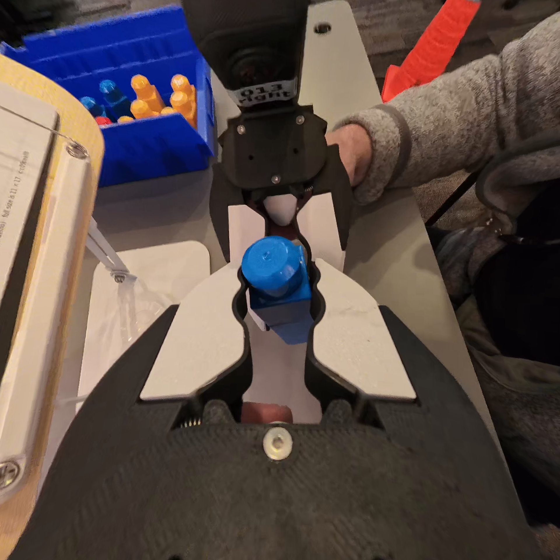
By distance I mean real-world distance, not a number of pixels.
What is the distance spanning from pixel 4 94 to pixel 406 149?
13.65 inches

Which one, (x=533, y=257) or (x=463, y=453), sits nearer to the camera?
(x=463, y=453)

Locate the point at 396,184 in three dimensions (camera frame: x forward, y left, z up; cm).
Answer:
(30.4, -15.1, 12.4)

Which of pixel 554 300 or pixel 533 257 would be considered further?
pixel 533 257

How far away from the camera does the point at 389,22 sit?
1.646 meters

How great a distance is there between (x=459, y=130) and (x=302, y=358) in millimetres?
320

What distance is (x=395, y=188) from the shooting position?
0.335m

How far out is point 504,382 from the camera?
262mm

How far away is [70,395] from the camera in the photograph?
11.36 inches

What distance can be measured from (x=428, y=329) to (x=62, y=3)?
377.9cm

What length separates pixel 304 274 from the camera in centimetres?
11.7

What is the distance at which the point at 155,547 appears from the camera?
37mm

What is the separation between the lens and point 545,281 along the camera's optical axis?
0.819ft

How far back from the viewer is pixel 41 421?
0.423 feet

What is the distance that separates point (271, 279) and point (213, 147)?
33.4 cm

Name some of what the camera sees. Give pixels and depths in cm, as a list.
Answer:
- blue bin [151, 151]: 32.3 cm
- grey sleeve [439, 121]: 26.1 cm
- wooden stand [45, 212]: 15.9 cm

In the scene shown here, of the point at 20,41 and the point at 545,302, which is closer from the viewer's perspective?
the point at 545,302

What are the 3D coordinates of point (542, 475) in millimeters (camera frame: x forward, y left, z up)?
(270, -302, -225)
